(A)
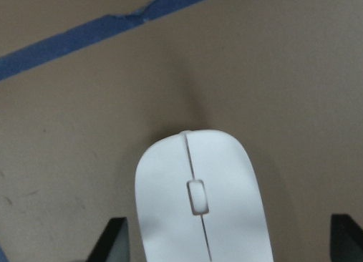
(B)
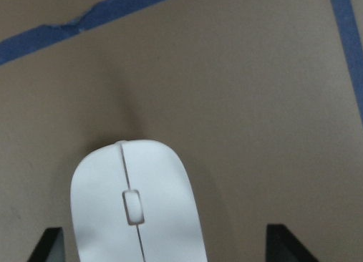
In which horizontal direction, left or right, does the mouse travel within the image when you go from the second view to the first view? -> Right
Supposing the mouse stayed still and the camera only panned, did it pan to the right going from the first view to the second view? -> Yes
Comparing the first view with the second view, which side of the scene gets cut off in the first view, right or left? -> Right
